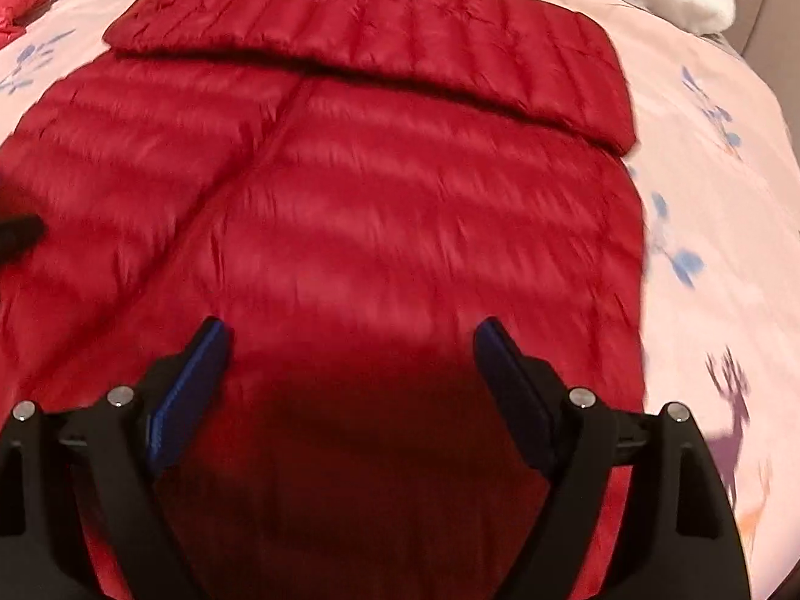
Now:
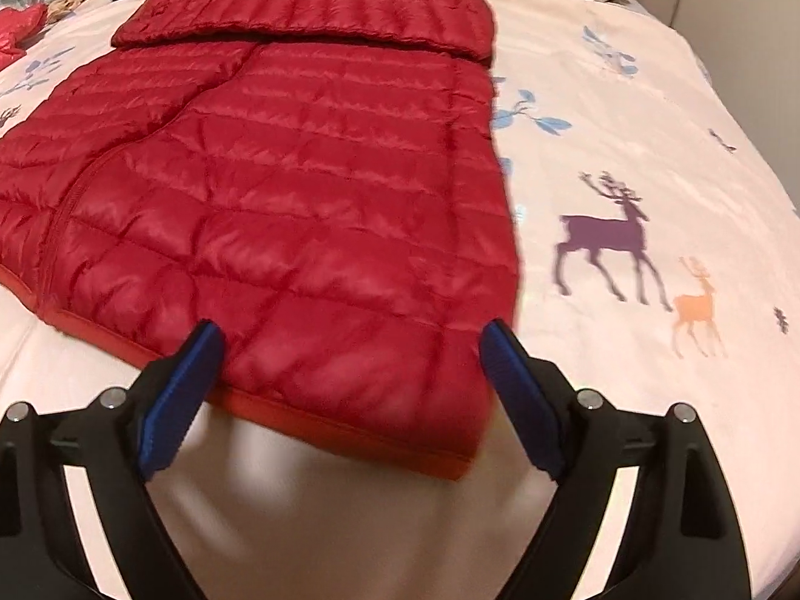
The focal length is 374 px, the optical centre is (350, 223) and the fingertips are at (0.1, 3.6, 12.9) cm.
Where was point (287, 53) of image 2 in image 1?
[353, 112]
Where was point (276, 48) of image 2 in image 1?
[334, 97]
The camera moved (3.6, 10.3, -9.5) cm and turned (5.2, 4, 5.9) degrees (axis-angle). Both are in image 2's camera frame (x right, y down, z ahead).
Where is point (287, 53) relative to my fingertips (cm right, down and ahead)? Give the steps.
Match in image 1: (353, 112)
Lens distortion: too large to triangulate
Depth ≈ 28.4 cm
Right of the camera ≈ -5.2 cm
Down from the camera ≈ -14.0 cm
Offset = (right, down, depth) − fingertips = (-5.2, -14.0, 28.4) − (0.1, 3.6, 12.9) = (-5.3, -17.6, 15.5) cm
Between the fingers? no
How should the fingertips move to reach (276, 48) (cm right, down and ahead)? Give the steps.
Match in image 1: (334, 97)
Lens distortion: too large to triangulate
Depth ≈ 29.1 cm
Right of the camera ≈ -6.3 cm
Down from the camera ≈ -14.9 cm
Offset = (right, down, depth) − fingertips = (-6.3, -14.9, 29.1) − (0.1, 3.6, 12.9) = (-6.4, -18.5, 16.2) cm
Between the fingers? no
